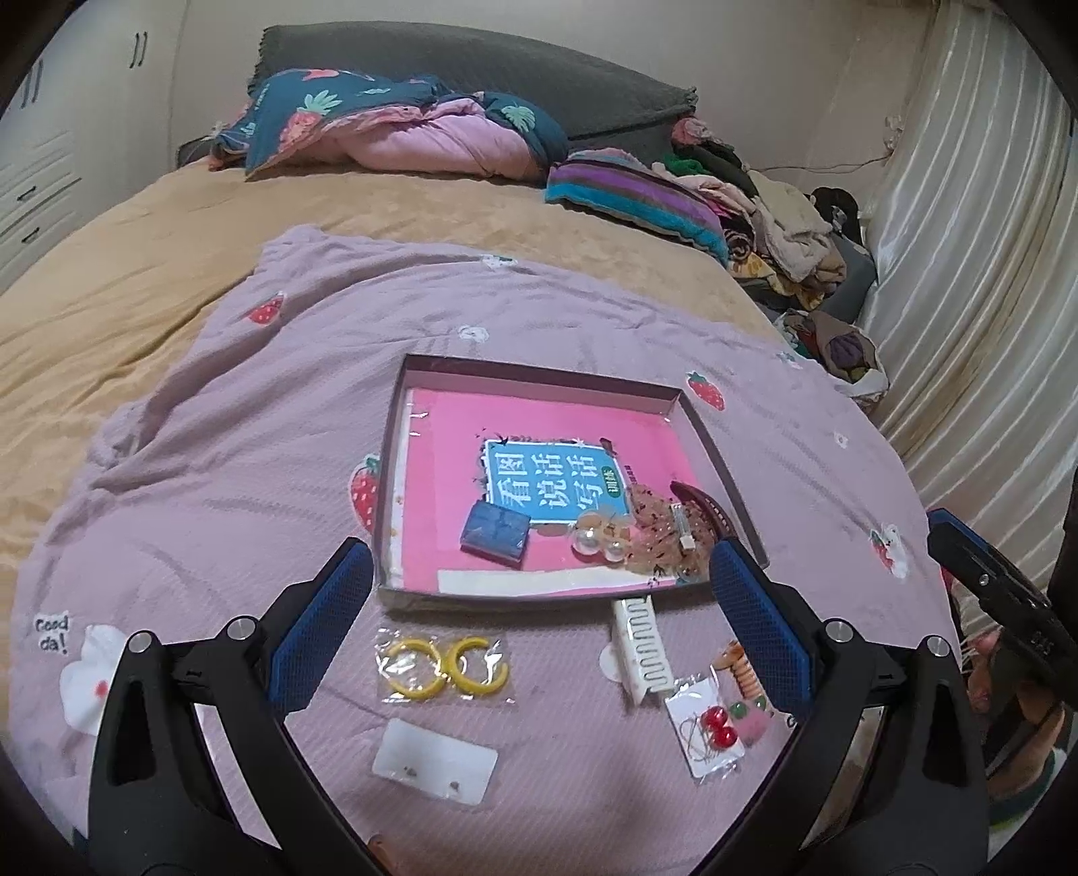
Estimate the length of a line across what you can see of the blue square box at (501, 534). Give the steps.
Actual size ≈ 4.5 cm
Edge pixels: (465, 523), (527, 543)
Apparent size = √((527 − 465)² + (543 − 523)²) = 65 px
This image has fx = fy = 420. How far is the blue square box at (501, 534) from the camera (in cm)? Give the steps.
Distance = focal length × actual size / apparent size = 420 × 4.5 / 65 = 29.1 cm
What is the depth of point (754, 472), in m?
0.434
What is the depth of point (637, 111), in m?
1.491
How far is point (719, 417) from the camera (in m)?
0.489
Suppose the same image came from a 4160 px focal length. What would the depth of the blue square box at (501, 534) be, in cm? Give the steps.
Distance = focal length × actual size / apparent size = 4160 × 4.5 / 65 = 288.0 cm
